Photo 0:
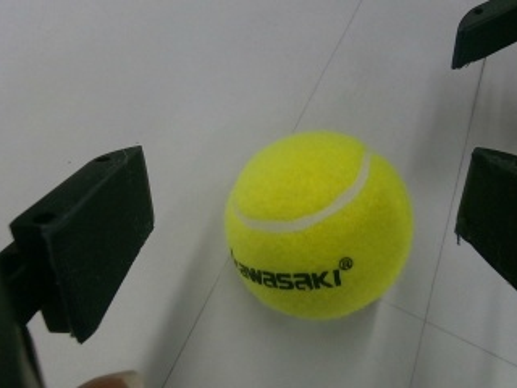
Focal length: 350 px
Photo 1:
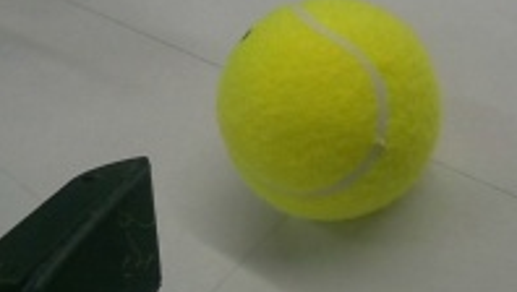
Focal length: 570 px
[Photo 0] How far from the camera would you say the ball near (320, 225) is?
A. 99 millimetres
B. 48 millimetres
A.
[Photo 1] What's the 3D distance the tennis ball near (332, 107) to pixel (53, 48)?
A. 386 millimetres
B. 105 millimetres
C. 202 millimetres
C.
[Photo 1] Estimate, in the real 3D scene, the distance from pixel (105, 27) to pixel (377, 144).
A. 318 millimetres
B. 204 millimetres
B.
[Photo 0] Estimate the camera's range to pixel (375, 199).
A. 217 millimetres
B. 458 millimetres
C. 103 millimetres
C.
